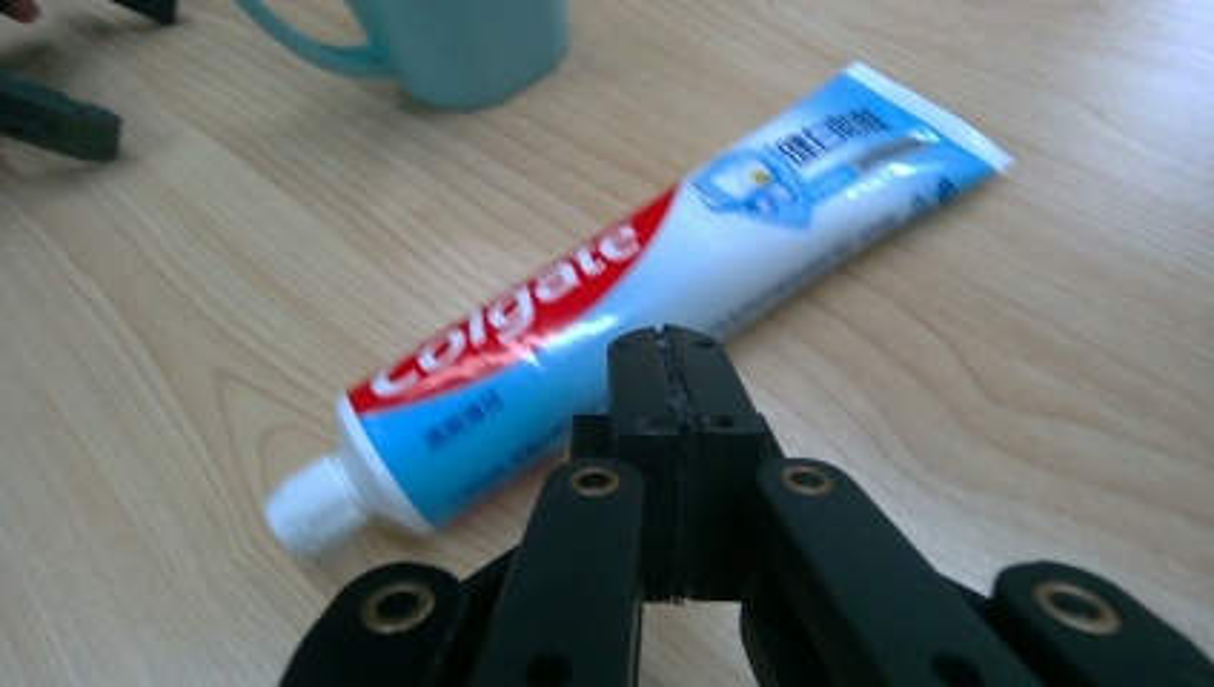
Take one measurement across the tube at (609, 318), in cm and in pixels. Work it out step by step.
Real span ≈ 21.5 cm
Opposite edges: (272, 531), (941, 110)
Span in pixels = √((941 − 272)² + (531 − 110)²) = 790 px
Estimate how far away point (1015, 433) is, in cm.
14.7
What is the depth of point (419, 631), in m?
0.052
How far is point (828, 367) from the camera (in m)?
0.162
